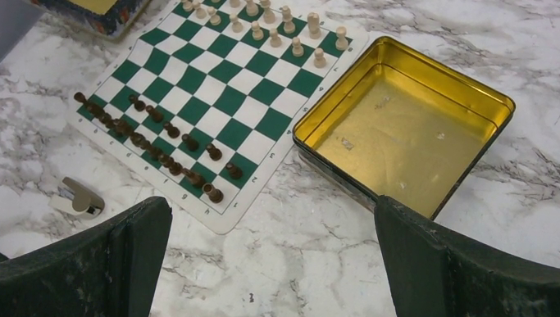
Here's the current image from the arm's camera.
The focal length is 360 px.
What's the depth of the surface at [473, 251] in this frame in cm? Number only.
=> 8.5
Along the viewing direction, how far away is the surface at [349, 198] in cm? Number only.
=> 40.1
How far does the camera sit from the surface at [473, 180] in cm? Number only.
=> 38.3
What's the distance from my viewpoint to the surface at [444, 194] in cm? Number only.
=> 37.8
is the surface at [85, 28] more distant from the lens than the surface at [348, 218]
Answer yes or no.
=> yes
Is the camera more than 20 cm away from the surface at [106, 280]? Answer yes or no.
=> no
